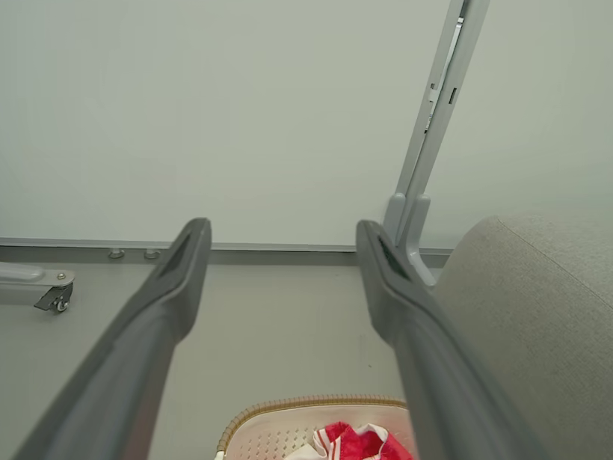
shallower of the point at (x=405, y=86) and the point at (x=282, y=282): point at (x=405, y=86)
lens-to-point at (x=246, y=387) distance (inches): 25.5
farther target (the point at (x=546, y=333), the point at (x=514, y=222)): point at (x=514, y=222)
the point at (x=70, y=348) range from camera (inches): 25.2
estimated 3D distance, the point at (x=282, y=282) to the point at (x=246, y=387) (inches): 11.9
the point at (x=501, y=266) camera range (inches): 23.9
